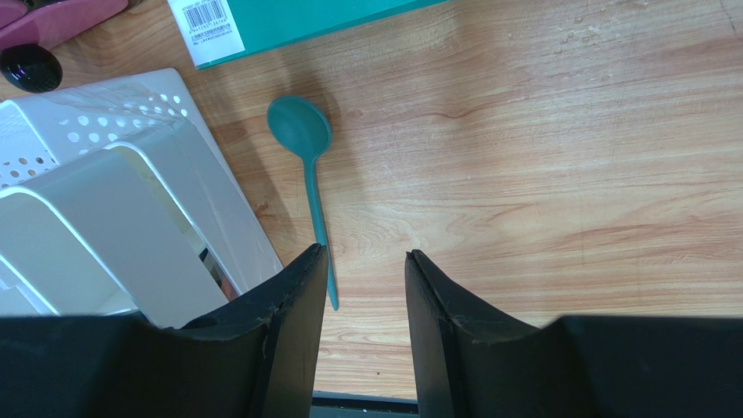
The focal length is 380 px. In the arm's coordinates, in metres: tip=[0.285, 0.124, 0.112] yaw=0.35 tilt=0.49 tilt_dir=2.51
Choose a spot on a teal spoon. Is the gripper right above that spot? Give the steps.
Teal spoon: pixel (298, 121)
Spot straight below the gripper: (412, 164)
Gap right in the picture ≈ -0.069 m
Gap up in the picture ≈ 0.026 m
Picture right, in the arm's axes = (cos(yaw), sin(yaw)) = (cos(0.35), sin(0.35)) = (0.939, 0.343)
Picture up, in the arm's axes = (-sin(yaw), cos(yaw)) = (-0.343, 0.939)
Move = gap right × picture right + gap up × picture up = -0.069 × (0.939, 0.343) + 0.026 × (-0.343, 0.939) = (-0.074, 0.001) m
Target = tip + move = (0.285, 0.124) + (-0.074, 0.001) = (0.211, 0.125) m
Distance to move = √((-0.074)² + 0.001²) = 0.074 m
Lined up (within 0.02 m)? 0.074 ≥ 0.02, so no
